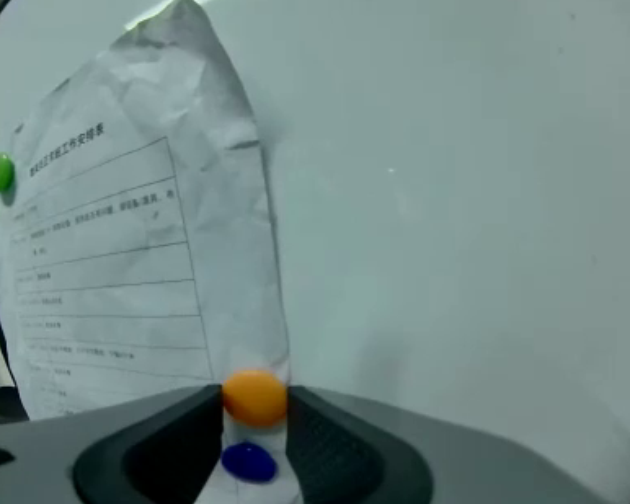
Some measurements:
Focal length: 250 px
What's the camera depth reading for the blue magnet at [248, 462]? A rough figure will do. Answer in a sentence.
Relative to the camera, the blue magnet at [248, 462] sits at a depth of 10 centimetres.
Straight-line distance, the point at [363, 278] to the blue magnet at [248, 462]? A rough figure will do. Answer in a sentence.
The straight-line distance between the point at [363, 278] and the blue magnet at [248, 462] is 11 centimetres.
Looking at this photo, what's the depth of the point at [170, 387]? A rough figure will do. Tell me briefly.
The scene depth at the point at [170, 387] is 10 centimetres.
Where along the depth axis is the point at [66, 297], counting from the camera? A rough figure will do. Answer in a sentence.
The point at [66, 297] lies at roughly 9 centimetres from the camera.
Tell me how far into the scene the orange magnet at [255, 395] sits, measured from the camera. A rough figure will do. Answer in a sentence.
The distance from the camera to the orange magnet at [255, 395] is 10 centimetres.
